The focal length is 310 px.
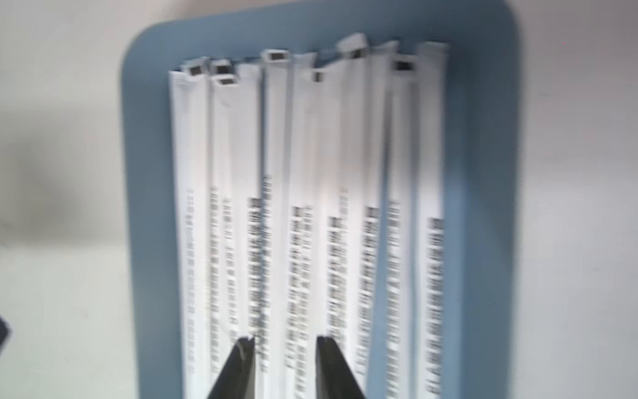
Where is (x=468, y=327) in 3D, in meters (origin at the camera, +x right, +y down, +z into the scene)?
(0.075, 0.060, 0.173)

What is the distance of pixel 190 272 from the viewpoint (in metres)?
0.188

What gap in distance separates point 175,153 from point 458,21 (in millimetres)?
165

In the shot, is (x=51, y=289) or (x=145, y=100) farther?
(x=51, y=289)

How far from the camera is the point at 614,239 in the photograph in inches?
6.66

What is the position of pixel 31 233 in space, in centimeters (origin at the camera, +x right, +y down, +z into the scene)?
(-21.8, 2.4, 20.4)

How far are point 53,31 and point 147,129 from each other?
11.0 centimetres

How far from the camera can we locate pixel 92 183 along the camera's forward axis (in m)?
0.194

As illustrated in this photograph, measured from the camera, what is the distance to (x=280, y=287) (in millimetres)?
182

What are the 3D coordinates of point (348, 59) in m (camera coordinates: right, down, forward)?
(0.015, -0.070, 0.164)

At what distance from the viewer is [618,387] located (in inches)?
7.03

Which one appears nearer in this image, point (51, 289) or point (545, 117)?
point (545, 117)

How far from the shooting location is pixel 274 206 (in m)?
0.178

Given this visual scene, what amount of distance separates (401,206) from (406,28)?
0.085 metres

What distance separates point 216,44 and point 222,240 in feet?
0.356

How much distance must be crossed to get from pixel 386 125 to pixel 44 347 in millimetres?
292

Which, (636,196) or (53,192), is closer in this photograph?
(636,196)

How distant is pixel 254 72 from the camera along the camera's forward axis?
16.7cm

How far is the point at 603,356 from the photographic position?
177mm

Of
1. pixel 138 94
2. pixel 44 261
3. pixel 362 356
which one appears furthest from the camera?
pixel 44 261

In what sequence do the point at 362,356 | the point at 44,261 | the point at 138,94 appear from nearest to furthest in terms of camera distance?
the point at 138,94
the point at 362,356
the point at 44,261

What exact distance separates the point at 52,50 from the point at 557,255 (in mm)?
327

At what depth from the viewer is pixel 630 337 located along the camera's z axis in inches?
6.88
